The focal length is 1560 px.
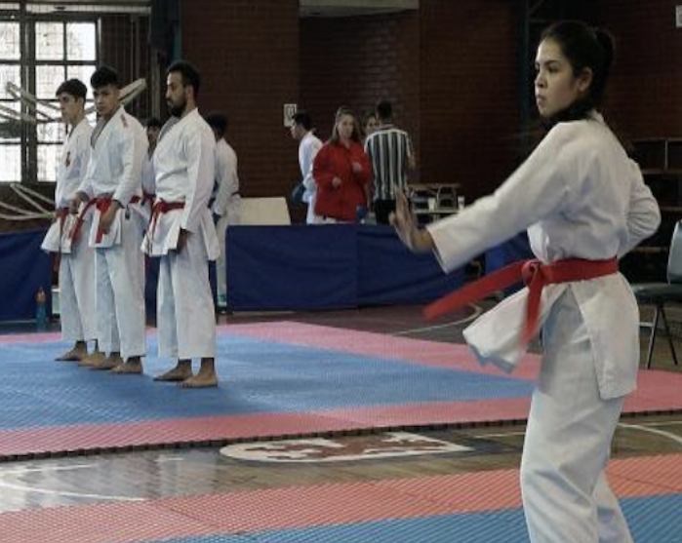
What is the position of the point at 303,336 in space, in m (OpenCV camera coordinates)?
(-0.28, 0.50, 11.92)

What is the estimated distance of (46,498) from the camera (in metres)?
5.99

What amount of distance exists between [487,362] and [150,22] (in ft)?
43.6

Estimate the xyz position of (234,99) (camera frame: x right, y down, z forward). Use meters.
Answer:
(-1.16, -1.88, 17.08)

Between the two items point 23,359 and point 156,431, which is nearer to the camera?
point 156,431

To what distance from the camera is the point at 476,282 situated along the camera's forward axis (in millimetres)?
4055

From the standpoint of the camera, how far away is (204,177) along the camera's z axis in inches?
351

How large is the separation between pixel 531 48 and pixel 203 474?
13.4 meters

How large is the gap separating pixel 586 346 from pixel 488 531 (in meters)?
1.52

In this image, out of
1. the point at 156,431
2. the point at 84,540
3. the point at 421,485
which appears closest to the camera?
the point at 84,540

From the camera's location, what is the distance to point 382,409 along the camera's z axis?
26.8ft

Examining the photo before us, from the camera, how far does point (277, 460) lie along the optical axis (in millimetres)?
6758

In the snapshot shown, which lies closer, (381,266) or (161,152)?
(161,152)

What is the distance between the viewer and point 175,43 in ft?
55.2

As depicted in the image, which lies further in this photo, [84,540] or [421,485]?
[421,485]

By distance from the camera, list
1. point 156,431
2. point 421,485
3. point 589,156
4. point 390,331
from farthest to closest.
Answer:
point 390,331
point 156,431
point 421,485
point 589,156

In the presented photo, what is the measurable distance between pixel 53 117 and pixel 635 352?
1332 cm

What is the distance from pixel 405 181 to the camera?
14.6m

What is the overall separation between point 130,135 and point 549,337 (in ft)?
19.5

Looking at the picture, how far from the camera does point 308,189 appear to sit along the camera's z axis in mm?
14914

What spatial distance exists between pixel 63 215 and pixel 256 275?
409 centimetres

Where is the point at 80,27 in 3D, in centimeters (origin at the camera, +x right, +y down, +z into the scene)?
(-285, -267, 1712)

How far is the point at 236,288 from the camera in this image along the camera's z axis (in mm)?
14016
